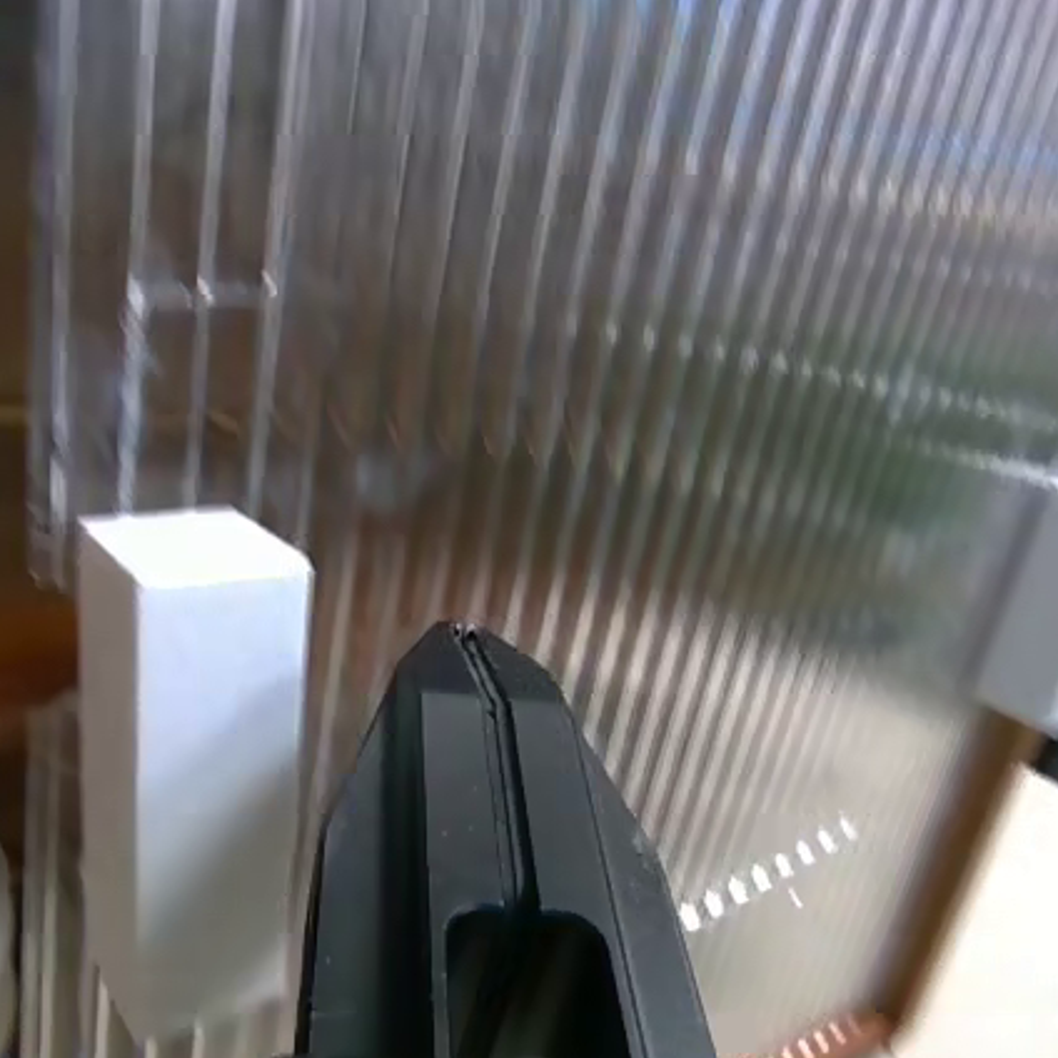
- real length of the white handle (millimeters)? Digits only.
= 50
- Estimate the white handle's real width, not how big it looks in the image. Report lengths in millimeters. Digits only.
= 21
